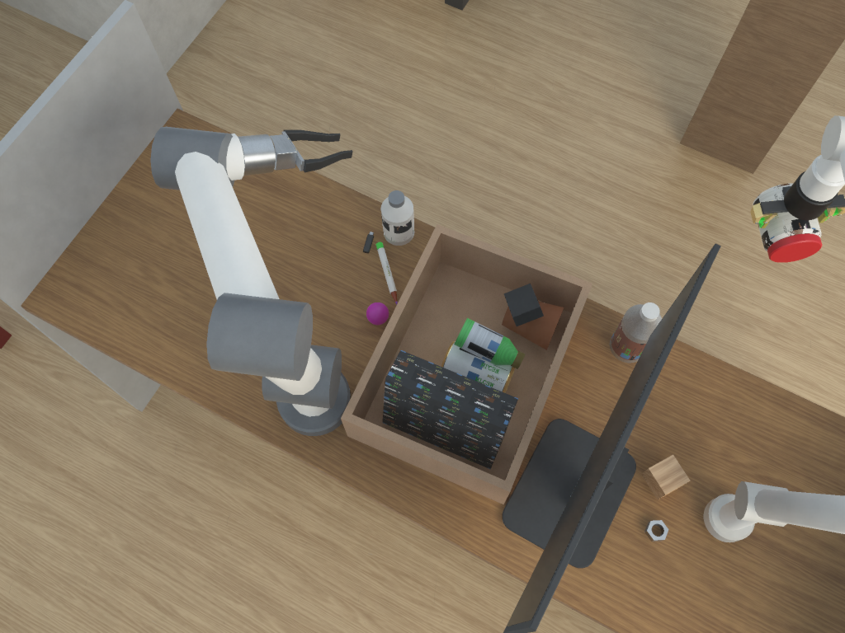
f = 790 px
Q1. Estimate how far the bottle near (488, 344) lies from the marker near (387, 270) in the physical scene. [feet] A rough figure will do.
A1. 1 foot

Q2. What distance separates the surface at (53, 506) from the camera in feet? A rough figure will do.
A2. 7 feet

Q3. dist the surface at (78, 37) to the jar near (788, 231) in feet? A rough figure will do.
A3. 8 feet

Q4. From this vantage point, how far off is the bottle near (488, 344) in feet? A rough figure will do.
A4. 4 feet

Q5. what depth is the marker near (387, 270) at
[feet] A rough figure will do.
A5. 5 feet

